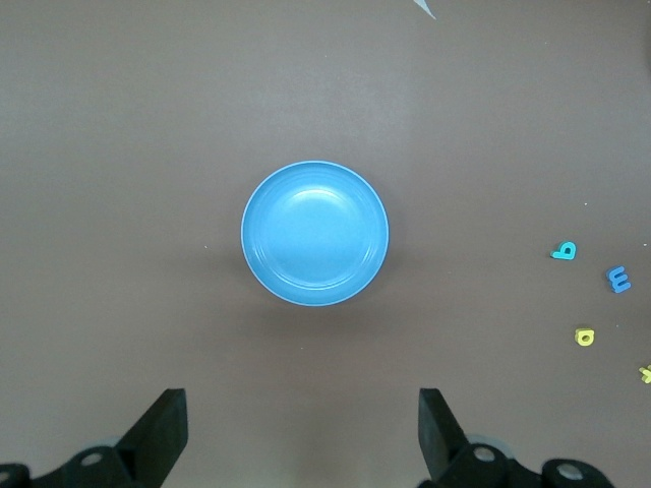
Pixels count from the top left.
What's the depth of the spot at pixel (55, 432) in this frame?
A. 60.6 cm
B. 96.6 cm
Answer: A
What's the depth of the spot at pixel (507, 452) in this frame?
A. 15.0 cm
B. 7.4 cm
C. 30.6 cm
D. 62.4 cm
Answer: D
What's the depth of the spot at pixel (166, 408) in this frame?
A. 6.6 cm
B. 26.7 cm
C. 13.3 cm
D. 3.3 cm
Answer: C
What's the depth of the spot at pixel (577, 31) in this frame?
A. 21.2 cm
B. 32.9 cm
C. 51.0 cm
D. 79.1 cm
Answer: C
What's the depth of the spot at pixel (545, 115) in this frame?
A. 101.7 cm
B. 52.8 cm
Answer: B
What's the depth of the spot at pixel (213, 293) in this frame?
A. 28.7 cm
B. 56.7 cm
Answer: B
